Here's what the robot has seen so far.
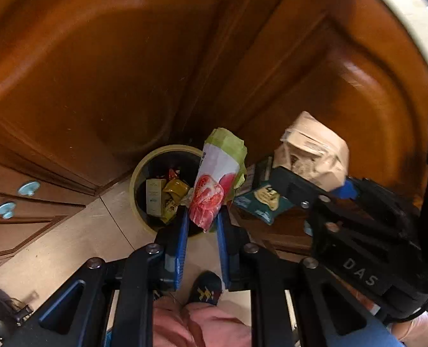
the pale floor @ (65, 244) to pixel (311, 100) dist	33 in.
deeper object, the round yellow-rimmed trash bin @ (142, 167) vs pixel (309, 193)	The round yellow-rimmed trash bin @ (142, 167).
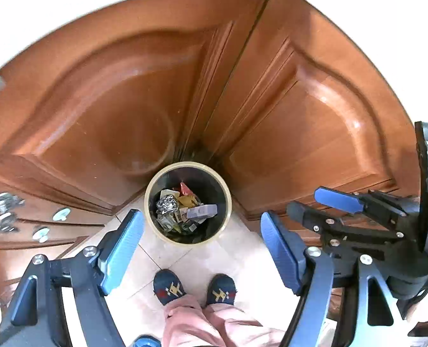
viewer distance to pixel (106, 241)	3 in.
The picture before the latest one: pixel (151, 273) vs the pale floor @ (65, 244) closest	Pixel (151, 273).
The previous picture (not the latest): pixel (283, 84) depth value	10 in.
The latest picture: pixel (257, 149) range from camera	16 in.
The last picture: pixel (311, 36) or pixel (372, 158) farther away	Pixel (372, 158).
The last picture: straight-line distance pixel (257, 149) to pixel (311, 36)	11 in.
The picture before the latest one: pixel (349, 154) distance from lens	9 in.
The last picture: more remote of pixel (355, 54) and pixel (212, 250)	Pixel (212, 250).
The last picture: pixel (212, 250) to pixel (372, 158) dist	26 in.
